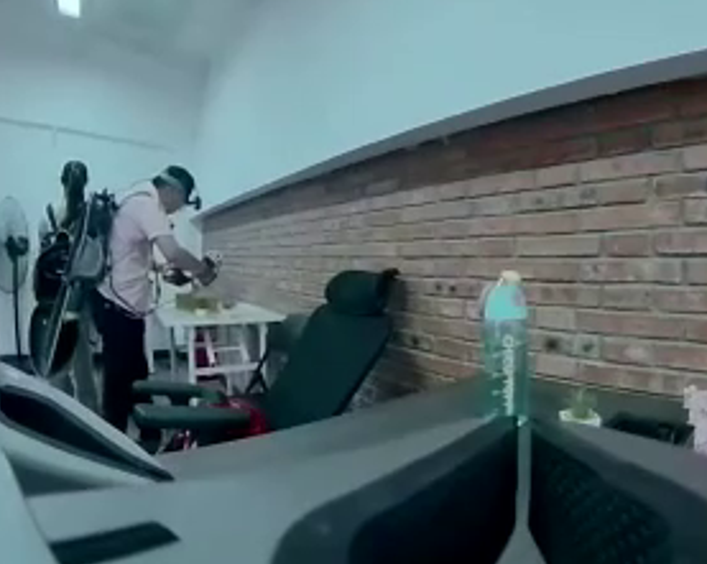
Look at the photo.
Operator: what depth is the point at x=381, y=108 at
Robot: Approximately 1.24 m.
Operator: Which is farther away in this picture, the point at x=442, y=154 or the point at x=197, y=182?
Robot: The point at x=197, y=182.
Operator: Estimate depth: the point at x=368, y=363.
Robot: Approximately 1.11 m.
